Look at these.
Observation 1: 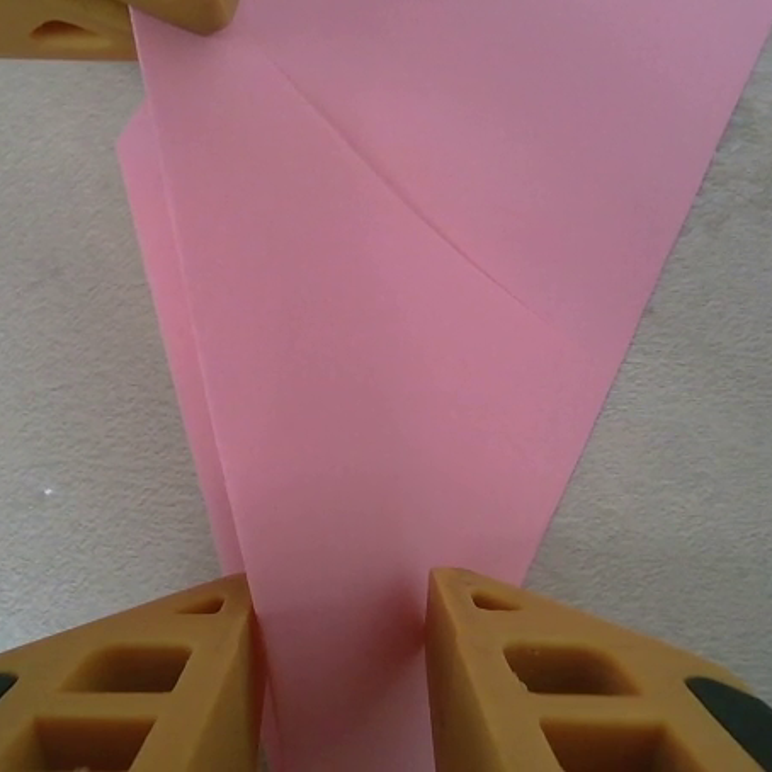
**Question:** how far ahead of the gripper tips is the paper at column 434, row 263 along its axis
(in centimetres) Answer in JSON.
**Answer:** {"estimate_cm": 3.8}

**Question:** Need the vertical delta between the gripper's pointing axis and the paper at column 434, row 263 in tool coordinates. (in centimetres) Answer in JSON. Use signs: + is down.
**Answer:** {"down_cm": -3.7}

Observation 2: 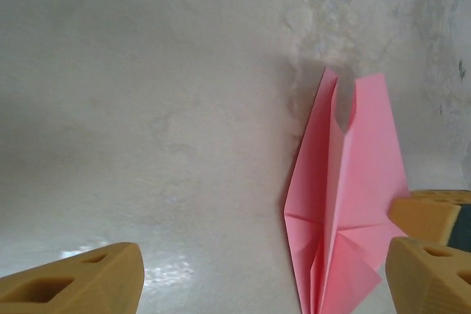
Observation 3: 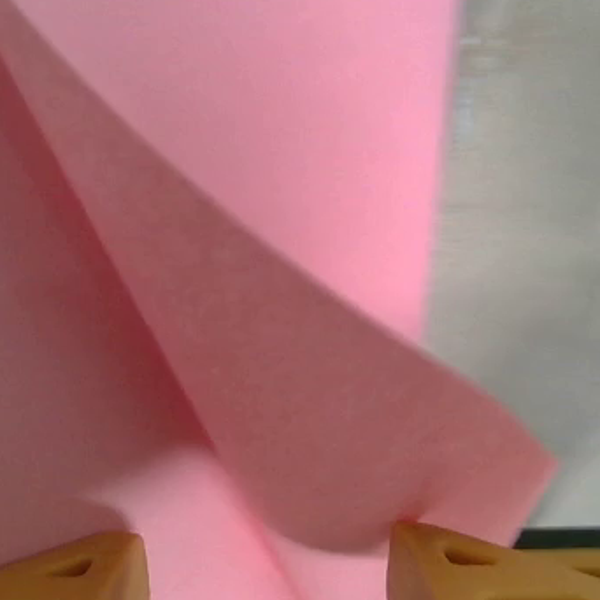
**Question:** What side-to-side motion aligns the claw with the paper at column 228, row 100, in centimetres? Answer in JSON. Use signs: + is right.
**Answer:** {"right_cm": -0.4}

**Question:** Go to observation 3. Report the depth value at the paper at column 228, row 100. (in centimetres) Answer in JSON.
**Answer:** {"estimate_cm": 8.7}

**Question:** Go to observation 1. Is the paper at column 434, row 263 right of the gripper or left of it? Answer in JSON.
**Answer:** {"estimate": "right"}

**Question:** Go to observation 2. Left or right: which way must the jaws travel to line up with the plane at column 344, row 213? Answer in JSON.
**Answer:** {"estimate": "right"}

